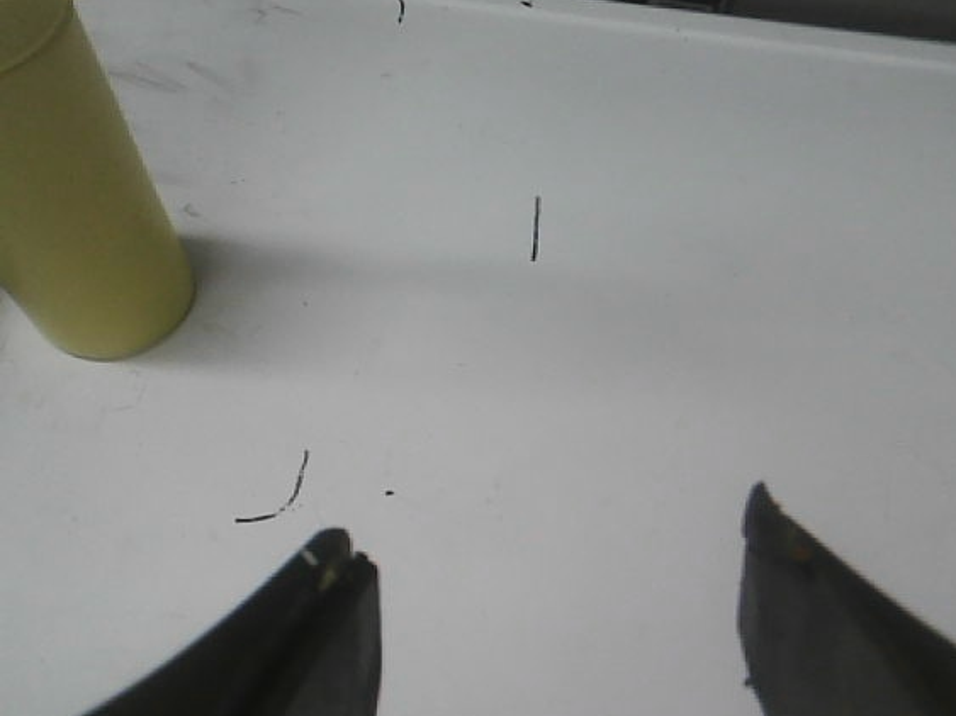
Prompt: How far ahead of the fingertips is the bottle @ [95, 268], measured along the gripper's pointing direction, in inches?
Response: approximately 7.4 in

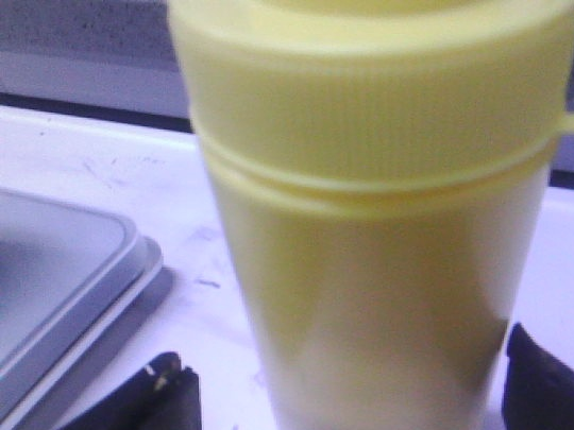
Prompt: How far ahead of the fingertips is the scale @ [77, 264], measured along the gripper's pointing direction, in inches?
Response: approximately 4.3 in

